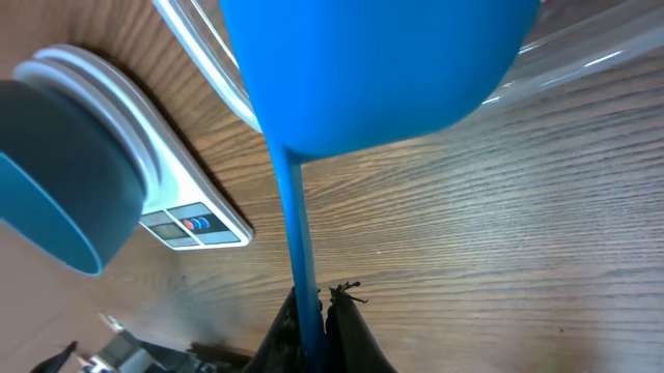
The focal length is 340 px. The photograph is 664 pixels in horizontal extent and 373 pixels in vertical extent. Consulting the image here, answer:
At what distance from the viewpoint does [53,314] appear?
2.905 feet

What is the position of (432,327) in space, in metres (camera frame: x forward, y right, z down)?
(0.294, 0.091, 0.126)

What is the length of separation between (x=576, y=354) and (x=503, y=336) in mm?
46

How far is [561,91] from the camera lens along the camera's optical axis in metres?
0.146

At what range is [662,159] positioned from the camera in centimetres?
14.4

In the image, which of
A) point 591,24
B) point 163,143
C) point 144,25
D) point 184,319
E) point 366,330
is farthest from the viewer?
point 184,319

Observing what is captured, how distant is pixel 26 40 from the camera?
11.82 inches

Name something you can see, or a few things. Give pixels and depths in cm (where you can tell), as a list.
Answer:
- bowl [62,197]: 20.5 cm
- scoop [362,72]

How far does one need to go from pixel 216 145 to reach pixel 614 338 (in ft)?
1.014

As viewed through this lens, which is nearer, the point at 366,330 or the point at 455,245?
the point at 366,330

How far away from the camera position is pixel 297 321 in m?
0.070

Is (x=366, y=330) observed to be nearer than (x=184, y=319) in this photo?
Yes

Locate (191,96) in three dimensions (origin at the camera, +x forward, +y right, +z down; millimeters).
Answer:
(252, -103, -66)

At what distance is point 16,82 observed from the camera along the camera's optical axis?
233 millimetres

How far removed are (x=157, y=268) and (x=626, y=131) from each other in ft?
1.852

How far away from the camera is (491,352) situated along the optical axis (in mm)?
278

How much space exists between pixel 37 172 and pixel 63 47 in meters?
0.114

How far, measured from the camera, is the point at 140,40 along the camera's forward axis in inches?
9.39
